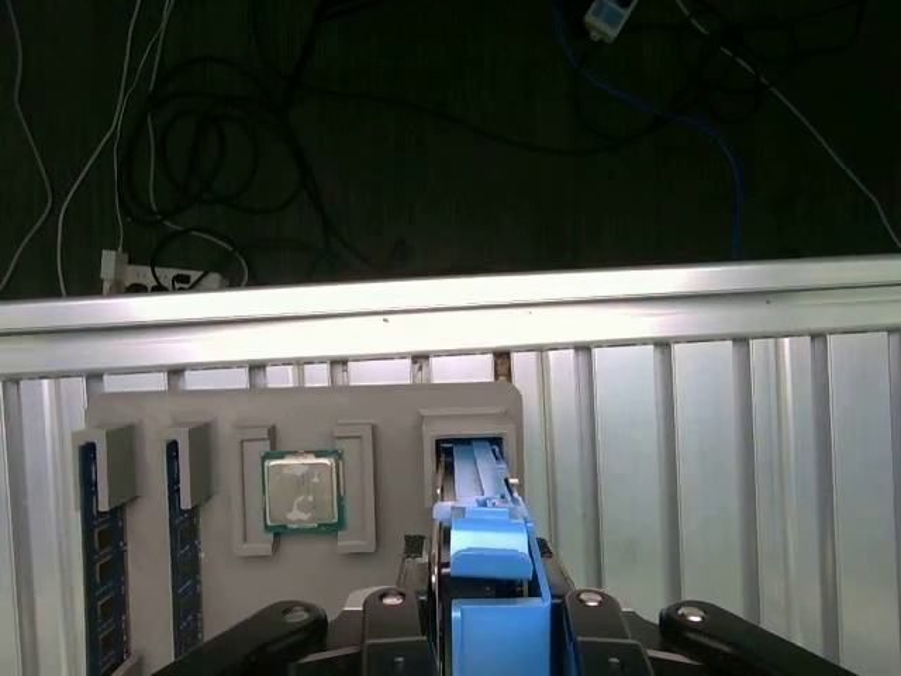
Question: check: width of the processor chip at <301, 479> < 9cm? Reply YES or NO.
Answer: YES

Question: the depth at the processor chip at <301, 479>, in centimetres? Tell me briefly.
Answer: From the lens, the processor chip at <301, 479> is about 25.3cm away.

